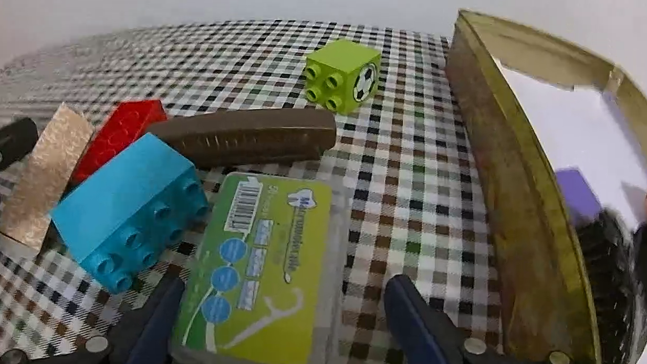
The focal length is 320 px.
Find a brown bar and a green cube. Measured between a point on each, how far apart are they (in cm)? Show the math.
Brown bar: pixel (249, 136), depth ≈ 14.2 cm
Green cube: pixel (342, 72), depth ≈ 15.7 cm
Difference across the image ≈ 5.8 cm
Depth difference = 15.7 - 14.2 = 1.5 cm
Distance = sqrt(difference across the image^2 + depth difference^2) = sqrt(5.8^2 + 1.5^2) = 6.0 cm
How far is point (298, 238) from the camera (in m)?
0.10
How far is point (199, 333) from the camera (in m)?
0.09
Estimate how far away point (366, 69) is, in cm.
16.8
